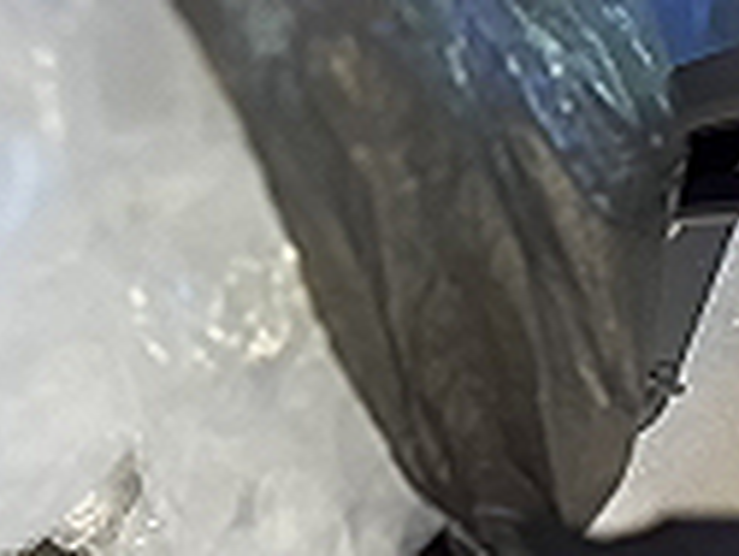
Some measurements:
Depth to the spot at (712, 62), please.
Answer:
Roughly 22.1 cm.
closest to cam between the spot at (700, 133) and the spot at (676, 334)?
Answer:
I'd say the spot at (700, 133).
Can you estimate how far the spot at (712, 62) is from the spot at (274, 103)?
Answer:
The distance is about 21.5 cm.
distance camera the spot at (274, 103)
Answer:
8.6 cm from the camera.
